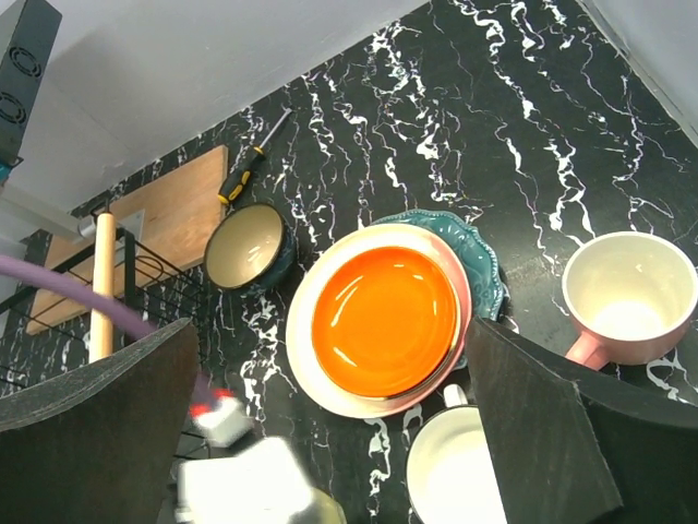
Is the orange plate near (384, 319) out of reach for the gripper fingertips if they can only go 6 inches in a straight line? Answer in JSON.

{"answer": true}

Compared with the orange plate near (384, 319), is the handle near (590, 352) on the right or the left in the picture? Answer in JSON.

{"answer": "right"}

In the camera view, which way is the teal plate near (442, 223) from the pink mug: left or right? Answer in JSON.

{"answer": "left"}

